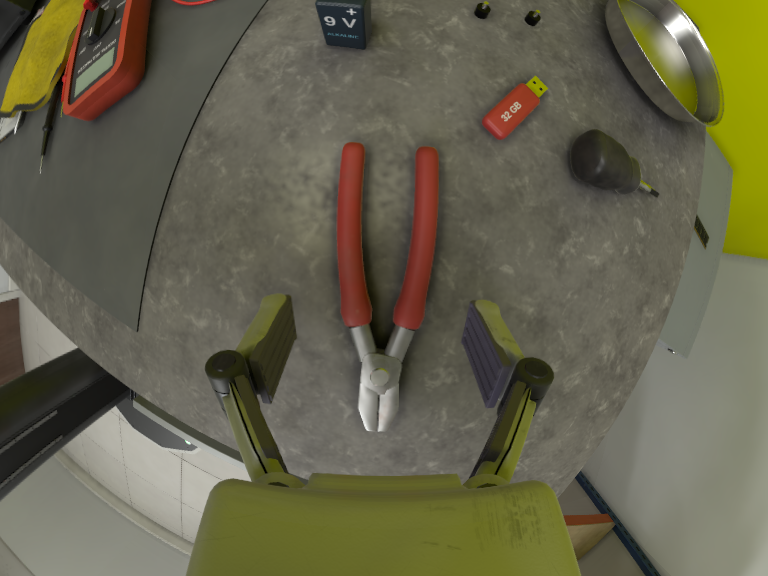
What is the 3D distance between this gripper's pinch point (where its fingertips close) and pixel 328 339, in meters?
0.06

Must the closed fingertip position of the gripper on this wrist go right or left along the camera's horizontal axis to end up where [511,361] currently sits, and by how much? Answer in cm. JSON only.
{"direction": "right", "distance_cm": 4.8}

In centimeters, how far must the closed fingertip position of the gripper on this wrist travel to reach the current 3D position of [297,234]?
7.8

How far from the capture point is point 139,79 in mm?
140

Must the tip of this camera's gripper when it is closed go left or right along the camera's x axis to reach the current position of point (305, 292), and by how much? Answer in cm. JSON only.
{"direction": "left", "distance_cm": 4.5}

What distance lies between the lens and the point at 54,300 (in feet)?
0.57

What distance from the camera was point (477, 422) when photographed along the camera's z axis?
196mm

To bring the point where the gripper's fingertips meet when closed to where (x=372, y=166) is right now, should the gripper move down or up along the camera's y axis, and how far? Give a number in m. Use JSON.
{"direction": "up", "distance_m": 0.087}

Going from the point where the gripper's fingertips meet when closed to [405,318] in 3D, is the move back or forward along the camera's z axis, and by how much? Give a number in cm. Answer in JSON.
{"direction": "forward", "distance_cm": 3.0}

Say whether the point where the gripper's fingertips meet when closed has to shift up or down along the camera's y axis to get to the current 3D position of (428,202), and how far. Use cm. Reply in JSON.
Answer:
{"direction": "up", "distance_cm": 6.3}

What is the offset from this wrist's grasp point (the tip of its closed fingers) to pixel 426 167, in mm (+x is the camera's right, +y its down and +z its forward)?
(24, -82, 19)

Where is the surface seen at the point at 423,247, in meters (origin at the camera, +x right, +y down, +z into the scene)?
(0.021, -0.021, 0.161)

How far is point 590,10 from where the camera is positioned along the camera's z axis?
0.461 feet

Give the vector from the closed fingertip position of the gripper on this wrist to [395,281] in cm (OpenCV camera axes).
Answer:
(0.8, -2.1, 4.2)

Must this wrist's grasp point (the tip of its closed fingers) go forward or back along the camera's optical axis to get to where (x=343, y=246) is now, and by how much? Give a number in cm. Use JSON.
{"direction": "forward", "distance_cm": 2.5}

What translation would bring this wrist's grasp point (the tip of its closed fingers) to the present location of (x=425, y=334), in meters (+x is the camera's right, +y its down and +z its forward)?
(0.027, 0.011, 0.048)

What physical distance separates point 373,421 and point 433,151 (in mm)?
163

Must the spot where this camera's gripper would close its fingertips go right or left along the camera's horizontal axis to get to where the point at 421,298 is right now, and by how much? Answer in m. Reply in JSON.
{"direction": "right", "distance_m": 0.022}
